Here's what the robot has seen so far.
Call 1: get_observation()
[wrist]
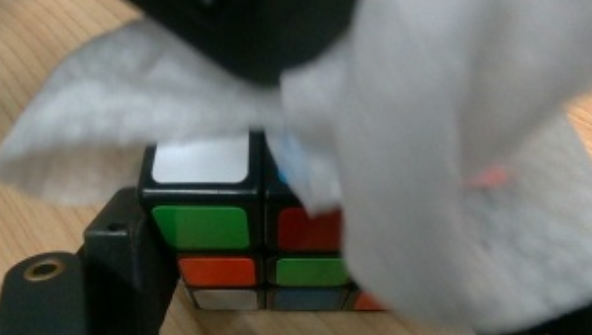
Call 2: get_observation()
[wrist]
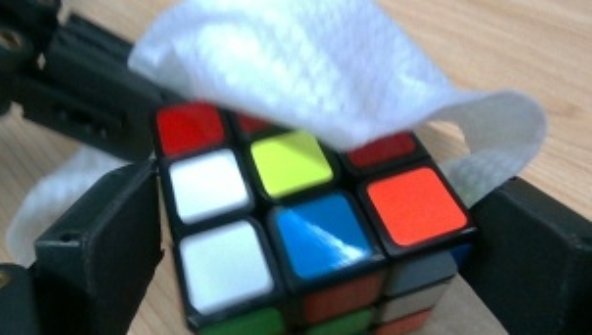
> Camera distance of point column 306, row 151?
Approximately 8.0 cm.
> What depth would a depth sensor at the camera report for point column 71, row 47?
Approximately 9.6 cm.
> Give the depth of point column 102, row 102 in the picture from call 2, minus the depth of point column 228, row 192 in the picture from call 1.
3.7 cm.
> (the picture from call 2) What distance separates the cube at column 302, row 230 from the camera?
Approximately 7.1 cm.
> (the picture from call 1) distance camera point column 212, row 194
Approximately 6.4 cm.
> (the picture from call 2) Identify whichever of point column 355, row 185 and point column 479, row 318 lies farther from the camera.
Point column 479, row 318.
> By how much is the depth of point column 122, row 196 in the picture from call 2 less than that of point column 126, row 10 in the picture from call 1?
10.2 cm.
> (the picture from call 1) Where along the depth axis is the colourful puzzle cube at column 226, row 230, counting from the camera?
Approximately 7.0 cm.
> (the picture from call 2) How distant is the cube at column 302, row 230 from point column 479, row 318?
Approximately 8.1 cm.
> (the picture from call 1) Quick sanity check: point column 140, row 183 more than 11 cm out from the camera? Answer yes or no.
No.
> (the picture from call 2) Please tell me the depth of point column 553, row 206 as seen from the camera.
Approximately 7.5 cm.
